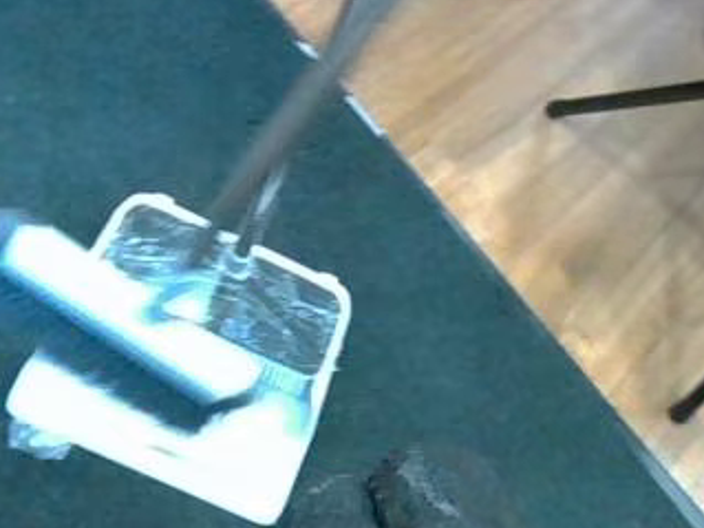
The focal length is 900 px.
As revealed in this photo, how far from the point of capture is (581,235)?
44.32 inches

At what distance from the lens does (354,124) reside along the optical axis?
3.473ft

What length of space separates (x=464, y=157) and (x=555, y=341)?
25.1 centimetres

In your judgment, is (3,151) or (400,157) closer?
(3,151)

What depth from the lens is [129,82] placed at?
0.976 m

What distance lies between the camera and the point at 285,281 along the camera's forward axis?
0.850m

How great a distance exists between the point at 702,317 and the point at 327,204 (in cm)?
50.4

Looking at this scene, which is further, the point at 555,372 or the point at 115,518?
the point at 555,372

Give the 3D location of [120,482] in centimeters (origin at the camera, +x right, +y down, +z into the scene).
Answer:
(-20.6, 19.4, 78.2)

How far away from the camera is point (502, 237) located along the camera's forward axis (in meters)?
1.077

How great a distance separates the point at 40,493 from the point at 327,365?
0.917ft

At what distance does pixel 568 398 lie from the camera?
3.246 feet

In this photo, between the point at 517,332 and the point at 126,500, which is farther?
the point at 517,332

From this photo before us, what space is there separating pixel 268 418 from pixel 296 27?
502 millimetres

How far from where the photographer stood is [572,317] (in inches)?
41.77

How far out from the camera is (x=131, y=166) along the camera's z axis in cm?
93.1

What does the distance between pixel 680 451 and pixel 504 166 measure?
0.398 metres

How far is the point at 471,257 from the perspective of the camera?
1031mm

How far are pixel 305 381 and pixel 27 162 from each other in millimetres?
353

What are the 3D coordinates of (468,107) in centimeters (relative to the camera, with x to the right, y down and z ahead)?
(14.5, -19.3, 115.4)

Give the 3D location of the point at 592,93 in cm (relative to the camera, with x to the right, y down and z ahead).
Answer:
(32.3, -22.6, 124.9)
